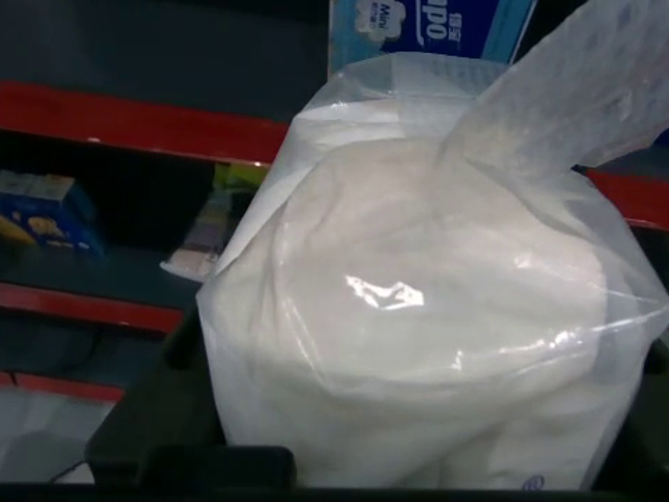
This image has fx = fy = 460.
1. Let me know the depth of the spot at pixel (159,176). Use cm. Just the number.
83.7
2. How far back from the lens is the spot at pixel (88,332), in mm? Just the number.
1081
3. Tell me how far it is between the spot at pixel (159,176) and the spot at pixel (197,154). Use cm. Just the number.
52.7
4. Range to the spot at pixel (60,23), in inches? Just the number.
16.2
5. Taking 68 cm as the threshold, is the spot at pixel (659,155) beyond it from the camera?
No
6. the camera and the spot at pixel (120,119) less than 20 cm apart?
No
